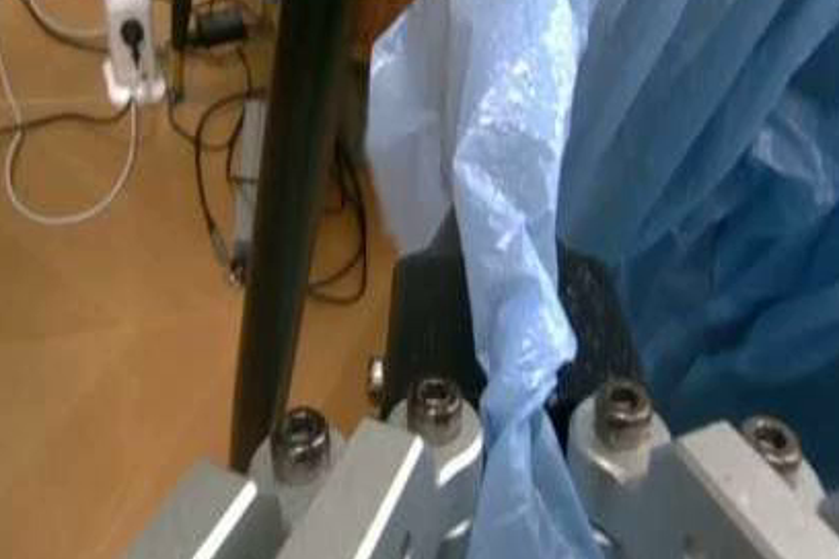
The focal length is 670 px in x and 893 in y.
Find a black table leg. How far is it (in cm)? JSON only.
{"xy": [301, 112], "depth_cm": 39.0}
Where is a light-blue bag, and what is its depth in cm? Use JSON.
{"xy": [749, 33], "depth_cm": 15.8}
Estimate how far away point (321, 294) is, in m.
1.07
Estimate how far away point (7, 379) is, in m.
0.89
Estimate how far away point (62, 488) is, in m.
0.84
